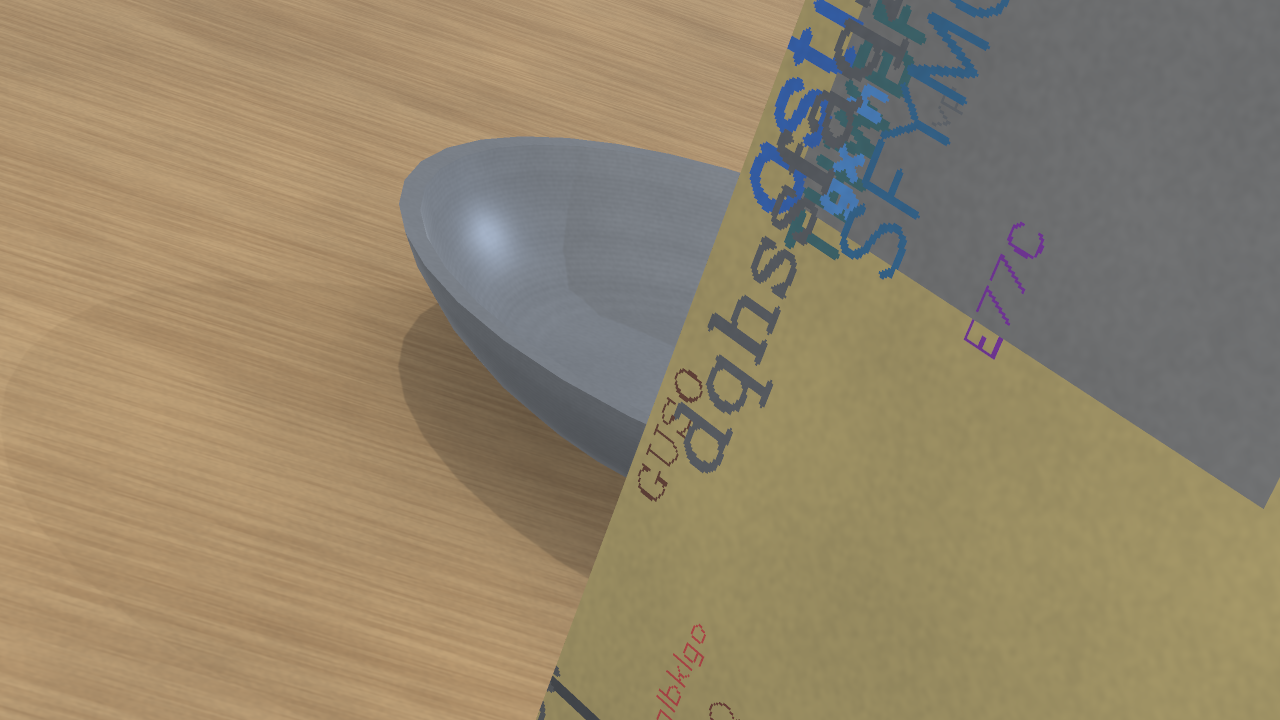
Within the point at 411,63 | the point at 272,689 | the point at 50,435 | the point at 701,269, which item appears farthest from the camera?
the point at 411,63

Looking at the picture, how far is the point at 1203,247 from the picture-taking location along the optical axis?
4.60 inches

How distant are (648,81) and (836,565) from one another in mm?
335

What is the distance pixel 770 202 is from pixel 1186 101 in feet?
0.100

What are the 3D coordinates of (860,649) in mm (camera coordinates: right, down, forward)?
(14, 19, 135)

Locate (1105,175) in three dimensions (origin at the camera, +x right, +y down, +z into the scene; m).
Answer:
(0.027, -0.011, 0.121)

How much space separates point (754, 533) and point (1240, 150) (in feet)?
0.140

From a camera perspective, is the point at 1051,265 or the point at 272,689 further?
the point at 272,689

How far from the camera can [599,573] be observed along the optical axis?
15.1 centimetres

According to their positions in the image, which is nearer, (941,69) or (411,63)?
(941,69)

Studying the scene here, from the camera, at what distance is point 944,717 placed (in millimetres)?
131

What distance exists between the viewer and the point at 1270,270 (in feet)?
0.375

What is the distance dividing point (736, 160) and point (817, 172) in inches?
11.74

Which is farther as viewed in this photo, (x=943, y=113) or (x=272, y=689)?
(x=272, y=689)

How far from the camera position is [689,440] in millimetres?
145

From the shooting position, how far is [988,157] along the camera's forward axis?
12.6 cm

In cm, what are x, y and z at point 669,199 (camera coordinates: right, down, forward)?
(0.5, -2.6, 34.4)

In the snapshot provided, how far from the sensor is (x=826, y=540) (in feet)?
0.449

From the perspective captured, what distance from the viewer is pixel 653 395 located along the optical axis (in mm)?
303

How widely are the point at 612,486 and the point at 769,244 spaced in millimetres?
146

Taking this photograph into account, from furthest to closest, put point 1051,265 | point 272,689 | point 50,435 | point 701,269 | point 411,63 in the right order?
point 411,63 > point 701,269 > point 50,435 > point 272,689 > point 1051,265

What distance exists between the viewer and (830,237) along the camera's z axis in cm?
13.5

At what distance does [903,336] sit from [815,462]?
0.011 m
